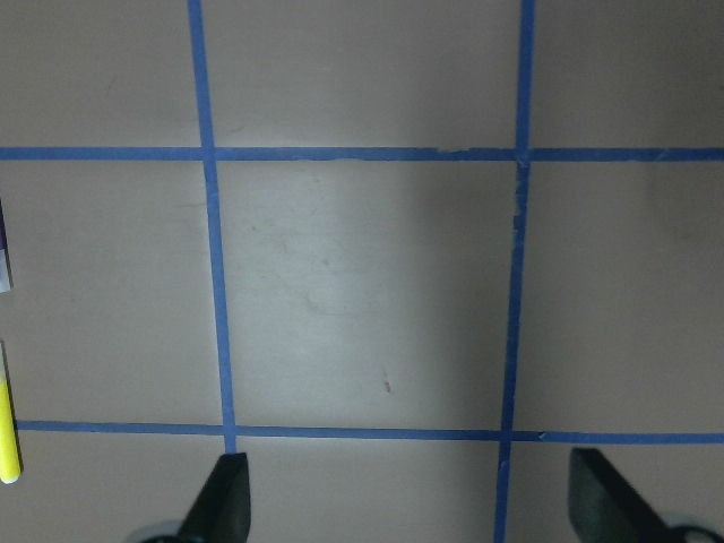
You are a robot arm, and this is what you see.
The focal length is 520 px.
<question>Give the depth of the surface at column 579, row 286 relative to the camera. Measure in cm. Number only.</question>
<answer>42.3</answer>
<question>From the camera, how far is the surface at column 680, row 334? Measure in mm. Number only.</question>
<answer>429</answer>
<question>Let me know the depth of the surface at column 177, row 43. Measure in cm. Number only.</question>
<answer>38.7</answer>
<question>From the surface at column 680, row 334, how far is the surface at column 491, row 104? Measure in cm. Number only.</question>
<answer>24.4</answer>
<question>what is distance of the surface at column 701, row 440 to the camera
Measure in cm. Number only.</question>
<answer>45.2</answer>
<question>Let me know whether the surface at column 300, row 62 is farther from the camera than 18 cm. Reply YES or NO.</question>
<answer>YES</answer>
